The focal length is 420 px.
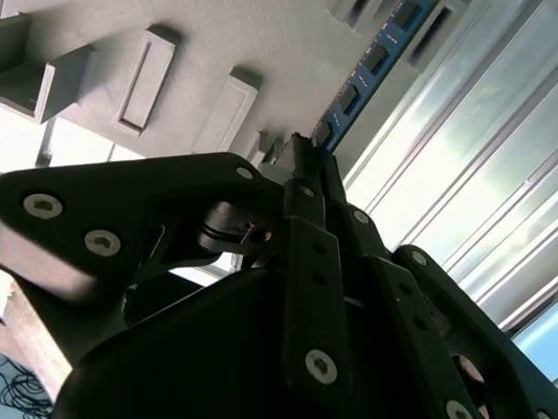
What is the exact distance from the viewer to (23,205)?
73 mm

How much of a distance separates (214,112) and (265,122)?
0.098 ft

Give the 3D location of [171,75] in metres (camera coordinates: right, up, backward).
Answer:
(-0.059, 0.073, -0.223)

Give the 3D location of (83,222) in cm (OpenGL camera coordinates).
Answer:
(-3.6, -0.2, -7.6)

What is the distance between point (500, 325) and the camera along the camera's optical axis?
13.03 inches

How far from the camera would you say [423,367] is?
0.251 ft

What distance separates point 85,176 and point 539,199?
0.913ft

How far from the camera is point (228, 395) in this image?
0.06m

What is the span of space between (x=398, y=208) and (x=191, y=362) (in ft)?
0.76

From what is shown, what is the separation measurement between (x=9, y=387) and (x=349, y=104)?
1853 mm

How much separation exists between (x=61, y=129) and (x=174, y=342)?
22.8cm

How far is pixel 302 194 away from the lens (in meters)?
0.12

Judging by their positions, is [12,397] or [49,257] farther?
[12,397]

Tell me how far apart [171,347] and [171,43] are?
0.582 feet

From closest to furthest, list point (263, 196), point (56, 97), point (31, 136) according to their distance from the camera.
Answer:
point (263, 196) → point (56, 97) → point (31, 136)

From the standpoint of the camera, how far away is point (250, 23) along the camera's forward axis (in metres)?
0.21

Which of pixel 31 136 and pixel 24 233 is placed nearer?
pixel 24 233

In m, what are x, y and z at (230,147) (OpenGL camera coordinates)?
(-0.028, 0.037, -0.243)

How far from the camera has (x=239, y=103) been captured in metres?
0.22

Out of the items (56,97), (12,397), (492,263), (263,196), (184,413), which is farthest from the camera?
(12,397)

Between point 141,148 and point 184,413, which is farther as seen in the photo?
point 141,148

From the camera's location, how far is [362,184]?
10.47 inches

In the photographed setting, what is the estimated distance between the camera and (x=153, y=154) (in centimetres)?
25.0
